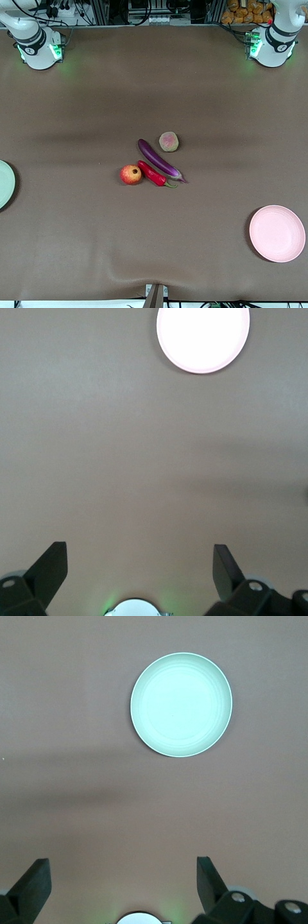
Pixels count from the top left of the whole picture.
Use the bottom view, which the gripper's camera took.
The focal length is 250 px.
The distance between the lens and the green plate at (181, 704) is 0.568 m.
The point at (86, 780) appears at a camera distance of 0.596 m.
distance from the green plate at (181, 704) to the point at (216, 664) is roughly 0.115 m
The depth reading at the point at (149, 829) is 0.635 m.
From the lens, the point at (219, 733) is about 0.574 m away.
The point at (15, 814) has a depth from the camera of 0.604 m.
